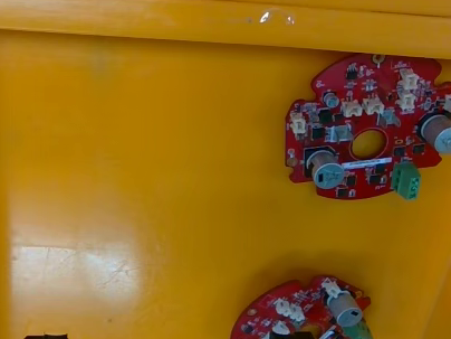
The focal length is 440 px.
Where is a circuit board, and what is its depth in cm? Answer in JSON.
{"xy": [351, 97], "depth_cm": 22.3}
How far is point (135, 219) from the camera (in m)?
0.261
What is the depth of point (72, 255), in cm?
27.0
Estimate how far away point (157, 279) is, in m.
0.277
